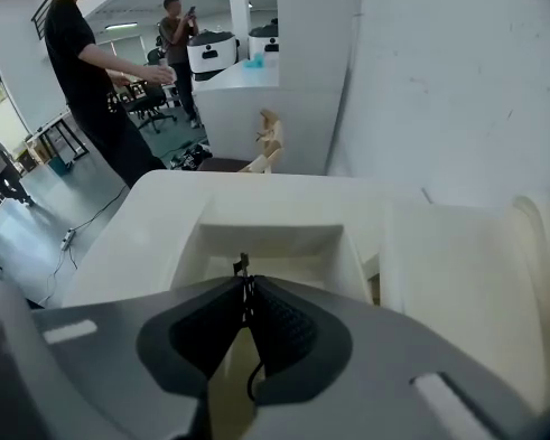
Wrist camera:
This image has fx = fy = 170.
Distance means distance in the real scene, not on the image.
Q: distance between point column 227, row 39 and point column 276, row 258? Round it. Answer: about 90 in
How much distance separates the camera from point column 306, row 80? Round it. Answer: about 20 in
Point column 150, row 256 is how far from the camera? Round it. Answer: about 6 in
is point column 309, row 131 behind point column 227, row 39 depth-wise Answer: no
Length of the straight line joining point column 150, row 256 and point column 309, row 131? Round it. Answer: about 30 in
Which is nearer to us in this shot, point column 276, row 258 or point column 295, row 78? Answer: point column 276, row 258
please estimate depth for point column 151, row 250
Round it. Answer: about 7 in
